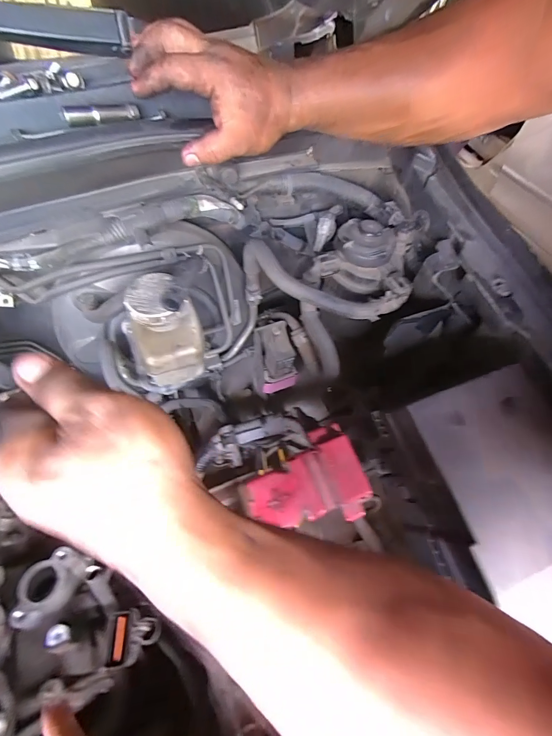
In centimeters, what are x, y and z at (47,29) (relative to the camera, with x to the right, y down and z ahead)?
(-19.8, -29.4, 29.3)

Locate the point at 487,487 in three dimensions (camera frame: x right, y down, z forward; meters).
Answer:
(0.170, 0.096, 0.272)

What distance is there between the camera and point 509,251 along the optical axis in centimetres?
34.2

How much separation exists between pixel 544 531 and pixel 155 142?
468 mm

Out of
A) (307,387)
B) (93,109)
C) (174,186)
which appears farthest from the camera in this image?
(307,387)

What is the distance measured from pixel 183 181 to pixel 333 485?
358 millimetres

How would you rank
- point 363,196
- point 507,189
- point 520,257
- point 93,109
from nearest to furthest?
point 93,109
point 520,257
point 363,196
point 507,189

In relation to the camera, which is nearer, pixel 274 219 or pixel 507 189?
pixel 274 219

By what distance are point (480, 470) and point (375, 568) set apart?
0.164 m

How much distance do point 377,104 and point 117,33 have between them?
0.828 ft

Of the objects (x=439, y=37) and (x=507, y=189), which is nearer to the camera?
(x=439, y=37)

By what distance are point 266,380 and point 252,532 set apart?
13.30 inches

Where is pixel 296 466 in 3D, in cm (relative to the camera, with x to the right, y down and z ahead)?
(1.8, 8.4, 28.9)

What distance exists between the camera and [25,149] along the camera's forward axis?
265 mm

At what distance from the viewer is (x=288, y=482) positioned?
28.3 cm

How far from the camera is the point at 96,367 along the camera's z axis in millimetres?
457

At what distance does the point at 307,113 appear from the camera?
1.044ft

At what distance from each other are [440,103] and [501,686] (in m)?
0.401

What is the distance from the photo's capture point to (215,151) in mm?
318

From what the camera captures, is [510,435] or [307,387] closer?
[510,435]

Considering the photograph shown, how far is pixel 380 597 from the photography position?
149 millimetres

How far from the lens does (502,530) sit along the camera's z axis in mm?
266

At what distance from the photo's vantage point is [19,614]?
328 mm
